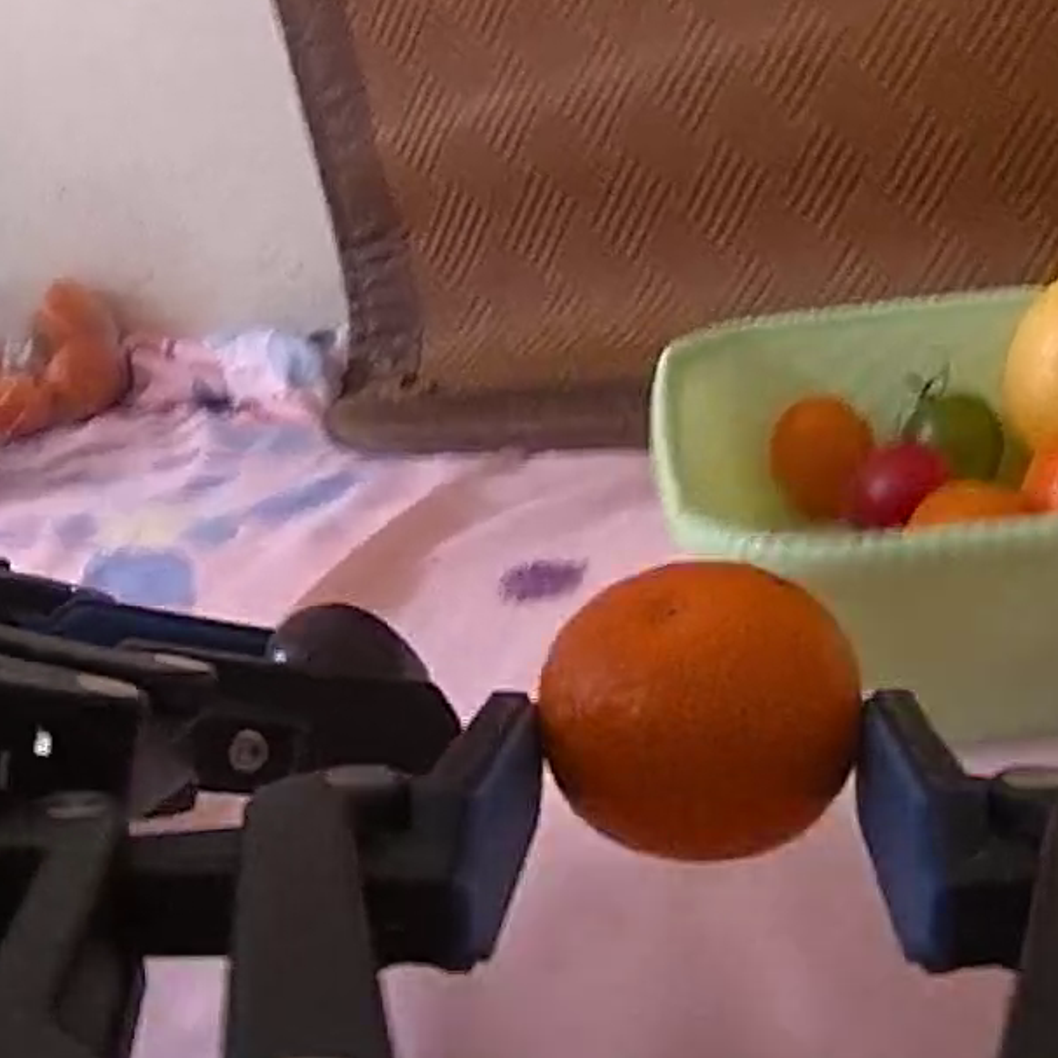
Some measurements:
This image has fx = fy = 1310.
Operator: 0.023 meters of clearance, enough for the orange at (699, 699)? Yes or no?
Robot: No
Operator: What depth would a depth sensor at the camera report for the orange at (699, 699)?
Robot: 0.131 meters
